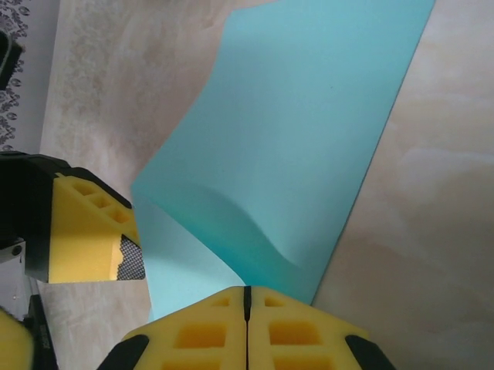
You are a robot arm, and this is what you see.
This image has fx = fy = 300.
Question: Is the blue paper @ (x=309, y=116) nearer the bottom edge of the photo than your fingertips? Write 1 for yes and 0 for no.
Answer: 0.

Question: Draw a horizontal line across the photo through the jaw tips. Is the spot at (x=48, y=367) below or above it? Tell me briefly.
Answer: In the photo, the spot at (x=48, y=367) is below the jaw tips.

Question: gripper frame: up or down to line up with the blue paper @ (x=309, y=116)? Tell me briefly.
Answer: It's up in the gripper's frame.

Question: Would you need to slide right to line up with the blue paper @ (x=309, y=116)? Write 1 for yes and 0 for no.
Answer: 1

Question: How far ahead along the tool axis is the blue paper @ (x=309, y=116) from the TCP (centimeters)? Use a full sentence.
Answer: To be level with the blue paper @ (x=309, y=116), the gripper must still advance 3.8 cm.

